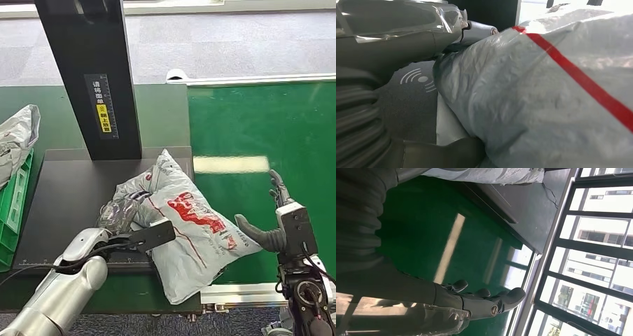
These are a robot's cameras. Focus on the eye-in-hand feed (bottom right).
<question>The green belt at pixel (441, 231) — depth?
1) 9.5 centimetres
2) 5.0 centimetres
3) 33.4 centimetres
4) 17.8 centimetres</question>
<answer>3)</answer>
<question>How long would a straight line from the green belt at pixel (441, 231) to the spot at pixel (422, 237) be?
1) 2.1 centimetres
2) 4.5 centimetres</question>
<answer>2)</answer>
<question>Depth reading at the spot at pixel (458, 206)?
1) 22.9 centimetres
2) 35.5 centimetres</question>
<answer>2)</answer>
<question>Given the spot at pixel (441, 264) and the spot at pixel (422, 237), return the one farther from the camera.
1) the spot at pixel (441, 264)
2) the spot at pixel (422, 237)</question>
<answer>1)</answer>
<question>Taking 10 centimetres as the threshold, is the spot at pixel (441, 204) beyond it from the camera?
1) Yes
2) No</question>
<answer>1)</answer>
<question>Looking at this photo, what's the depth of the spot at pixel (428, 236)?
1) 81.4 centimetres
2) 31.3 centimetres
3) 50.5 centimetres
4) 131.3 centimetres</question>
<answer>2)</answer>
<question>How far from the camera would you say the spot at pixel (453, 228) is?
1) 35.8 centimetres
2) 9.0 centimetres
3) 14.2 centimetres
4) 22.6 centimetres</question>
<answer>1)</answer>
